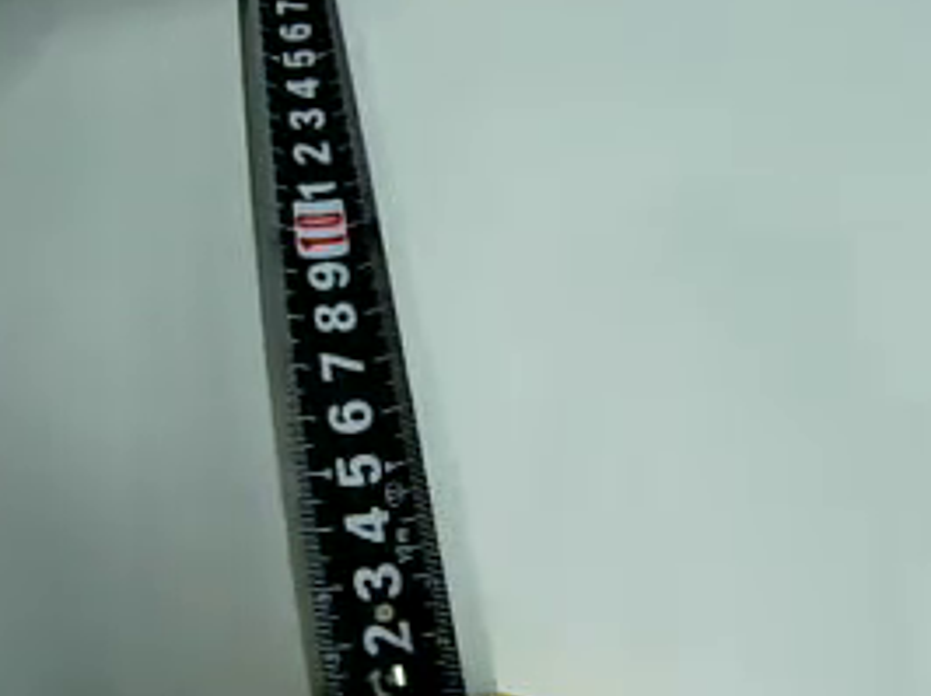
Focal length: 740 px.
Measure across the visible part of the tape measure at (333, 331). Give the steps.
Actual size ≈ 2.2 cm
Edges: (272, 341), (397, 322)
Apparent size = √((397 − 272)² + (341 − 322)²) = 126 px
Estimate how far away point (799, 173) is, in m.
0.159
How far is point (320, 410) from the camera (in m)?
0.123
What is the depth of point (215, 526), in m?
0.136
